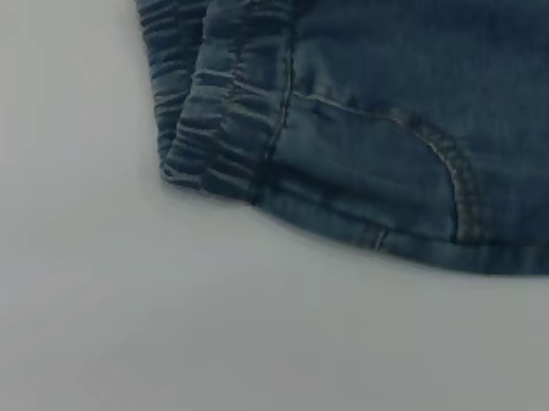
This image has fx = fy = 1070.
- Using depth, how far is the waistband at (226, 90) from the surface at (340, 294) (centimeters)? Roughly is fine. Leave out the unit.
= 10
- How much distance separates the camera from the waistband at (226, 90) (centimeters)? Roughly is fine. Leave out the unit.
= 46
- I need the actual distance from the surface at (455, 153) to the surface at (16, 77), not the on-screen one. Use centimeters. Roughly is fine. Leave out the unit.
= 20
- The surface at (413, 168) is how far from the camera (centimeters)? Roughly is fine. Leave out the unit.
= 45
